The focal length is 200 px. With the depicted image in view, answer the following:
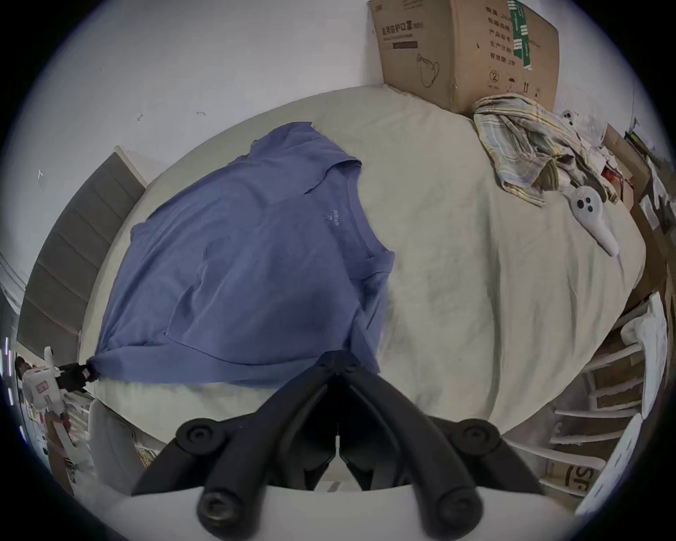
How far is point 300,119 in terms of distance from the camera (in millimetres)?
484

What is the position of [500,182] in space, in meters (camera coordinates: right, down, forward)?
(0.244, -0.132, 0.215)

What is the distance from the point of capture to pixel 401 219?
21.2 centimetres

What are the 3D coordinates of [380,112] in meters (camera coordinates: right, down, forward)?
(0.111, -0.411, 0.407)

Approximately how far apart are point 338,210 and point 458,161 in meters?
0.218

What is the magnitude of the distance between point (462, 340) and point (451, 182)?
8.11 inches

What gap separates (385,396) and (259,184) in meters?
0.354

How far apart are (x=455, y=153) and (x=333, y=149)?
211 mm

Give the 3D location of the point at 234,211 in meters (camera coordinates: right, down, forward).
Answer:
(-0.164, -0.093, 0.280)

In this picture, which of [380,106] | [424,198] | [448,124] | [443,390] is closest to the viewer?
[443,390]

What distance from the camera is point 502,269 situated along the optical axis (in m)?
0.154

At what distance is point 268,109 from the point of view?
2.420ft

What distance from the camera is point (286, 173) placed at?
1.007 feet

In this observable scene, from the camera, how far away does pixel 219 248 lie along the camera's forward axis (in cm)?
22.8

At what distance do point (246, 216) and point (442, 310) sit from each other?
0.890ft

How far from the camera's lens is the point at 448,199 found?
21.4 cm

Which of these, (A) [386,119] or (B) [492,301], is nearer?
(B) [492,301]

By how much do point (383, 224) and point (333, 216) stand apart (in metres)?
0.060

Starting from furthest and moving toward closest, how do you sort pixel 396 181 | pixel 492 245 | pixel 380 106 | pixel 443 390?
pixel 380 106 > pixel 396 181 > pixel 492 245 > pixel 443 390

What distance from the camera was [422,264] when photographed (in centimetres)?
17.9

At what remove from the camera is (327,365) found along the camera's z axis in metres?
0.091

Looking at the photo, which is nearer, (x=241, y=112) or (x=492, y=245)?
(x=492, y=245)

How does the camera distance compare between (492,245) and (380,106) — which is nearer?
(492,245)
